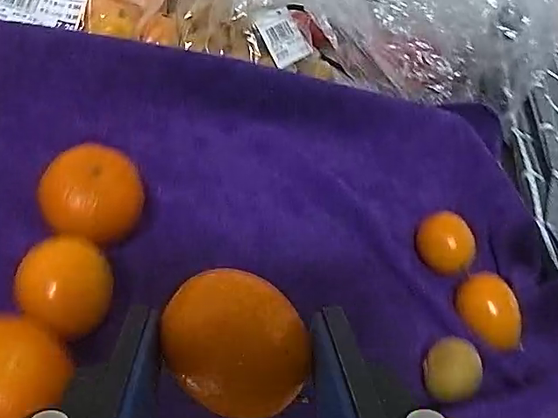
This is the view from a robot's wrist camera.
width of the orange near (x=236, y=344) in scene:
3.5 cm
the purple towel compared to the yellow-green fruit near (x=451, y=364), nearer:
The yellow-green fruit
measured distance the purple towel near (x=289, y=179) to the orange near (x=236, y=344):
18.7 cm
